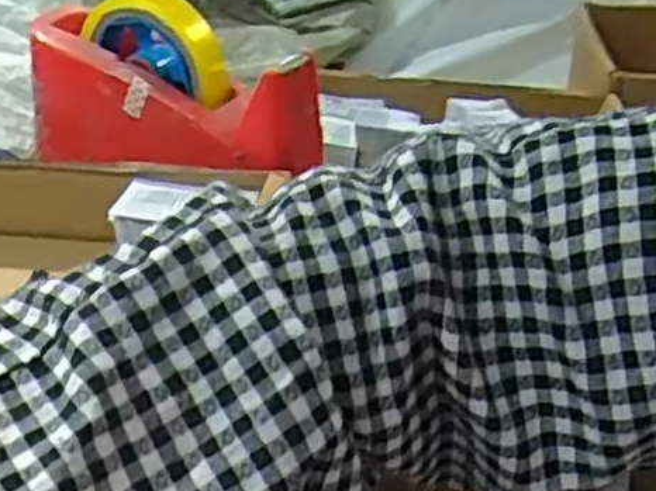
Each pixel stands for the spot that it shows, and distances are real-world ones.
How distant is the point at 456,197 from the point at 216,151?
292 millimetres

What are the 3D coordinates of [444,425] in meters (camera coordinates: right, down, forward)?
(0.036, 0.055, 0.291)

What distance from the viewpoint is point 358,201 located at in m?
0.268

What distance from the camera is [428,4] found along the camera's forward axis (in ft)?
4.967

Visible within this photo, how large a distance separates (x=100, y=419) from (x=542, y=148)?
14.2 cm

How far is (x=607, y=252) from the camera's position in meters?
0.252

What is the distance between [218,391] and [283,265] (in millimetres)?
40

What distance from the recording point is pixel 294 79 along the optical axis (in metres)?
0.519

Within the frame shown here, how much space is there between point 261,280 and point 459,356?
60mm

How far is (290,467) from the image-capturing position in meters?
0.232

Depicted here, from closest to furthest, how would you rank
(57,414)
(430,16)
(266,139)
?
(57,414) < (266,139) < (430,16)

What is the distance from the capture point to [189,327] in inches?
9.57

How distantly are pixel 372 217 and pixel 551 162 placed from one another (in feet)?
0.173

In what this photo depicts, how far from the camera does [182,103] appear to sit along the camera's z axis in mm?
554

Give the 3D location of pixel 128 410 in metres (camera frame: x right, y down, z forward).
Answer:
(-0.049, 0.041, 0.230)

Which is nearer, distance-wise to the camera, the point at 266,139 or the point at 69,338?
the point at 69,338

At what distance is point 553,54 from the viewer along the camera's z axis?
150.1 centimetres

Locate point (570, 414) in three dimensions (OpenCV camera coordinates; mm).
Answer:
(69, 48, 269)

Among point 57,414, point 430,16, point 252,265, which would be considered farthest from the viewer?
point 430,16

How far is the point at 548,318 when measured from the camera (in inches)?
10.10

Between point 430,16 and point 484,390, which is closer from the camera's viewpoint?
point 484,390

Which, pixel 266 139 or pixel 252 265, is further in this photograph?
pixel 266 139

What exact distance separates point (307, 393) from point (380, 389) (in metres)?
0.034
